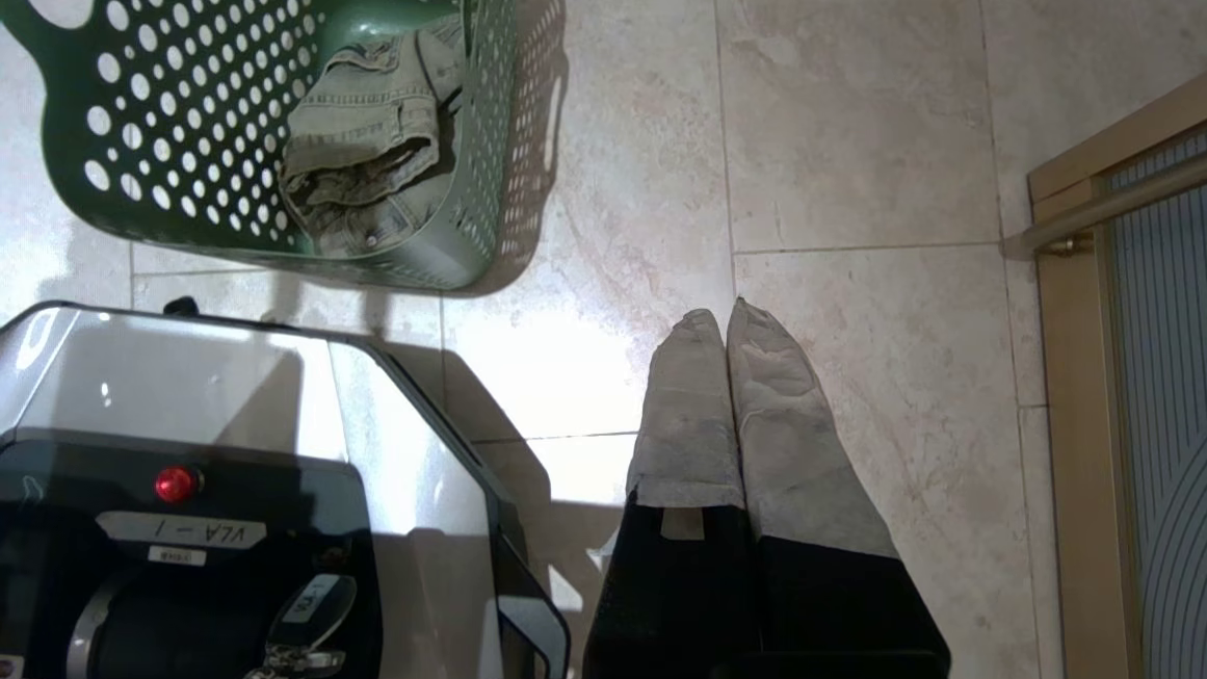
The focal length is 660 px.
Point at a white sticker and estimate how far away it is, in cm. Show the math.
Location: (191, 557)
Edge pixels: (149, 553), (205, 558)
Size in pixels = sqrt((205 - 149)^2 + (558 - 553)^2) = 56 px
Actual size ≈ 4.1 cm
Distance = focal length * actual size / size in pixels = 660 * 4.1 / 56 = 48.3 cm
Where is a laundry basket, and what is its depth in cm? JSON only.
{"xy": [178, 76], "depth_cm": 55.3}
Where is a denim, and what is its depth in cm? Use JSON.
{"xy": [367, 154], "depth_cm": 65.7}
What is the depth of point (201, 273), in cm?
74.5
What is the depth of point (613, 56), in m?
0.801
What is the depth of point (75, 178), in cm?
45.7
